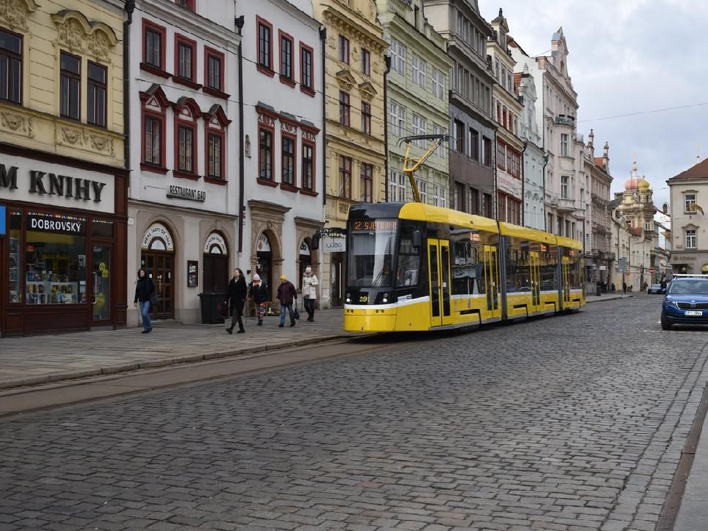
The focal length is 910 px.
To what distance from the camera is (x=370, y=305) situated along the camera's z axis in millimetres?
21983

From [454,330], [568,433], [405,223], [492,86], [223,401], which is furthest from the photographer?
[492,86]

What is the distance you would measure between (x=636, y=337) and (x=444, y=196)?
3070 cm

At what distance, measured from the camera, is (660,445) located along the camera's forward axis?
841cm

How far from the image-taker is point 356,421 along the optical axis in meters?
9.75

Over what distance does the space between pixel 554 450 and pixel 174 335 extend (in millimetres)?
16328

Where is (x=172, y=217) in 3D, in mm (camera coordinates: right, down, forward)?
(-5687, -1508, 28416)

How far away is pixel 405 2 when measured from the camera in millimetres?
47613

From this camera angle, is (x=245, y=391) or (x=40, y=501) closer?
(x=40, y=501)

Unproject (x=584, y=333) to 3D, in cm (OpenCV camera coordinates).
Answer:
(645, 190, 2533)

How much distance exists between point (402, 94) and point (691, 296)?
22.8 meters

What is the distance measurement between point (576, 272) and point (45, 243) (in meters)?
26.5

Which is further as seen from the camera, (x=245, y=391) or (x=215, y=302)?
(x=215, y=302)

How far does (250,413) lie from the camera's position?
407 inches

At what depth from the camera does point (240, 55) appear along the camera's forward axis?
3205cm

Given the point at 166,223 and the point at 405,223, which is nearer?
the point at 405,223

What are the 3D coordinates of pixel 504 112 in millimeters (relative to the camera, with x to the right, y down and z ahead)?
(11479, -11645, 69200)

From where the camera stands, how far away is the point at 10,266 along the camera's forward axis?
2219cm

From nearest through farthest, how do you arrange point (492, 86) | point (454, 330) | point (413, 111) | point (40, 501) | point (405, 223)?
1. point (40, 501)
2. point (405, 223)
3. point (454, 330)
4. point (413, 111)
5. point (492, 86)

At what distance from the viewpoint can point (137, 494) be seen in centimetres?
649

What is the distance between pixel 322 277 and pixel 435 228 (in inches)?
603

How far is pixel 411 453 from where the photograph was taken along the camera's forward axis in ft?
26.3

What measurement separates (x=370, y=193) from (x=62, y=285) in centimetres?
2155
